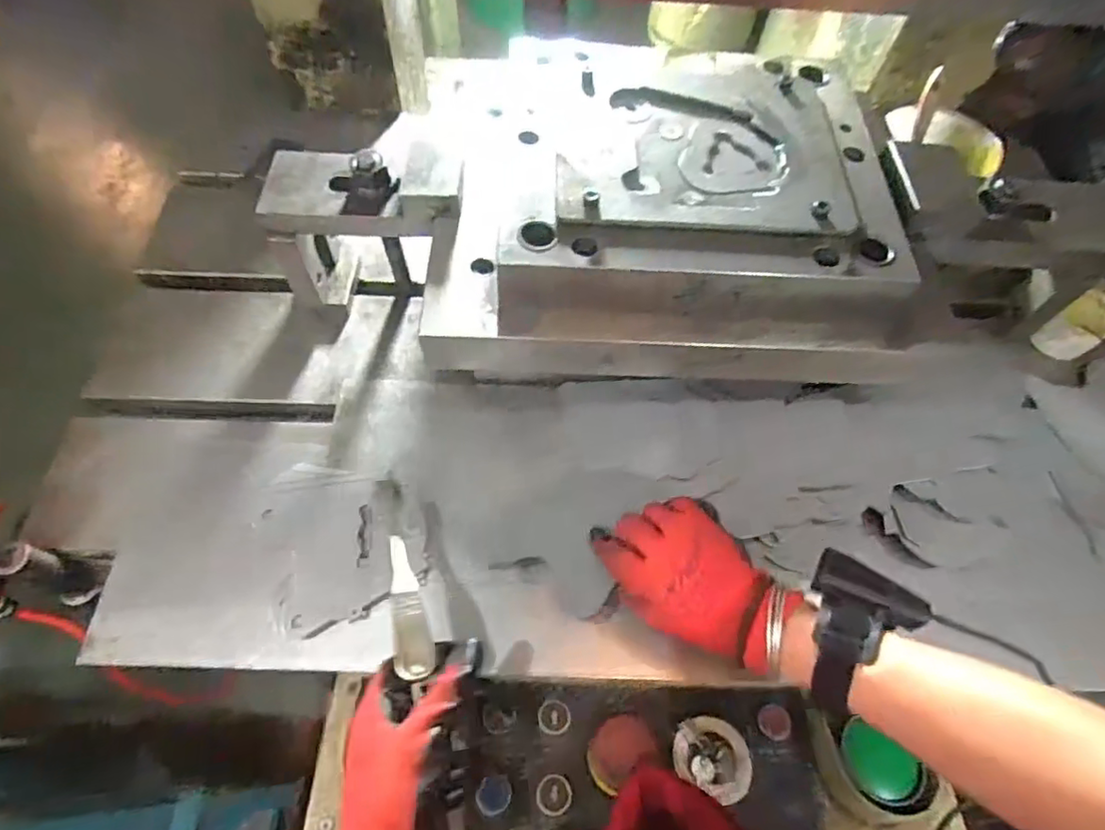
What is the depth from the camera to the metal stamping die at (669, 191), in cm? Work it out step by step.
Opposite edges: (428, 263), (917, 263)
True span across the view ≈ 43.7 cm
Span in pixels = 917 - 428 = 489 px
Focal length ≈ 610 px
Distance from the camera = focal length × true span / span in pixels = 610 × 43.7 / 489 = 54.5 cm
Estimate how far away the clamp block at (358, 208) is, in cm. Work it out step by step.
Opposite edges: (255, 209), (459, 209)
True span across the view ≈ 19.6 cm
Span in pixels = 459 - 255 = 204 px
Distance from the camera = focal length × true span / span in pixels = 610 × 19.6 / 204 = 58.6 cm
